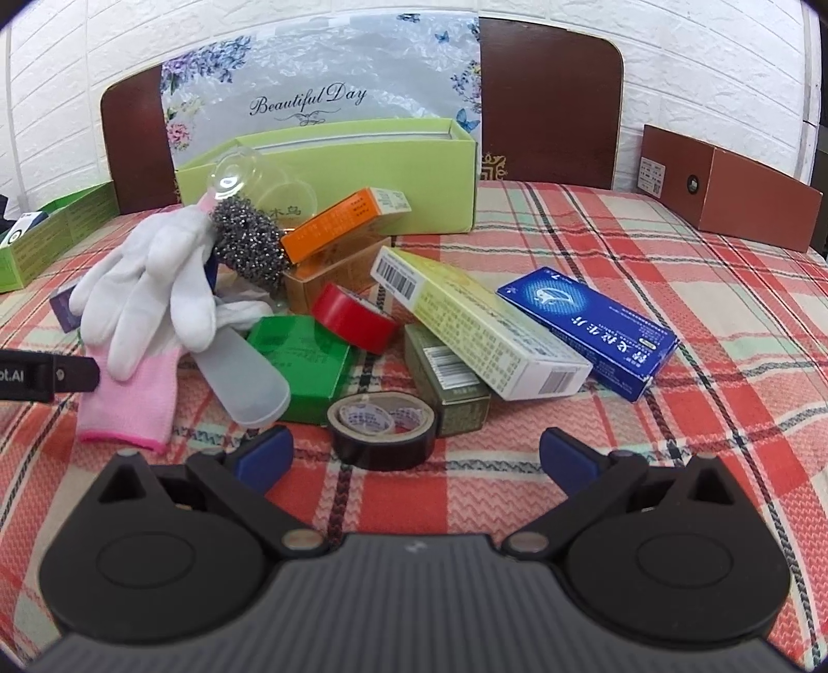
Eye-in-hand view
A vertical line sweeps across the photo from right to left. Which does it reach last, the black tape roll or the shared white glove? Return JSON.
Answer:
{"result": "the shared white glove"}
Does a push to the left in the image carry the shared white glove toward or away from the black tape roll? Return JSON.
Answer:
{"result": "away from"}
